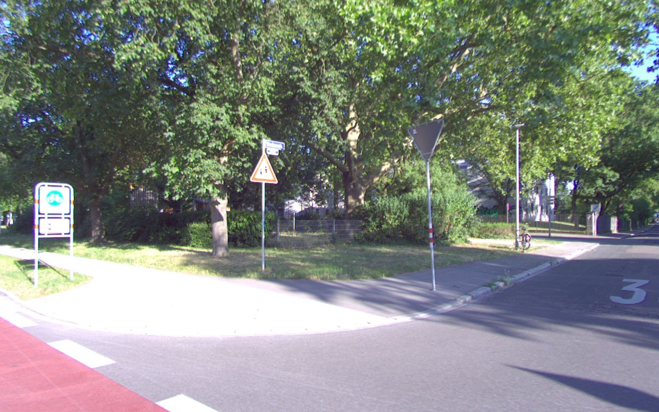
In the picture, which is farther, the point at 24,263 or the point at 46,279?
the point at 24,263

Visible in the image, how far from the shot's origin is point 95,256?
1559 cm

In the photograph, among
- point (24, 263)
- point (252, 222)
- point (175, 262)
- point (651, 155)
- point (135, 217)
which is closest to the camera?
point (175, 262)

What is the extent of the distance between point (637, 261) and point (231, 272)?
1390 cm

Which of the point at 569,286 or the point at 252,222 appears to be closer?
the point at 569,286

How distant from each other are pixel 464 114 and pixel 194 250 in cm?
1169

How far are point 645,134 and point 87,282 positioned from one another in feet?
148

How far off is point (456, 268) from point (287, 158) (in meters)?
6.12

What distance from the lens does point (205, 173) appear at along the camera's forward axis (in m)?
11.5

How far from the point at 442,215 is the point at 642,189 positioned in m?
48.2

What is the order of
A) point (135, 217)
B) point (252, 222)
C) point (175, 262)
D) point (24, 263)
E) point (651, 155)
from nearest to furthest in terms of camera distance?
point (175, 262)
point (24, 263)
point (252, 222)
point (135, 217)
point (651, 155)

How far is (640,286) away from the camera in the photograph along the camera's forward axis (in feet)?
31.6

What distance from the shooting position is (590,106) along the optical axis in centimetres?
1843

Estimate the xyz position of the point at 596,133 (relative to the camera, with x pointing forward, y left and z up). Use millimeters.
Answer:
(18989, -11745, 3117)

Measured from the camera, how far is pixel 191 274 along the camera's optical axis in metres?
10.4

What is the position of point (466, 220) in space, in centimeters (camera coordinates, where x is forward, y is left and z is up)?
(1929, -617, -63)

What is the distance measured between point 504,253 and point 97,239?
720 inches

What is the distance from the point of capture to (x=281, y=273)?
10.3 meters

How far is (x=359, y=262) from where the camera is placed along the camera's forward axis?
38.7ft

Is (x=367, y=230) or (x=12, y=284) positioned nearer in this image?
(x=12, y=284)

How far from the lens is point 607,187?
43680 mm

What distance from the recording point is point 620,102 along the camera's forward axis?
2118 cm

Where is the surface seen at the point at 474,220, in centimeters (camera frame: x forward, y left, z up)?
(2037, -688, -68)
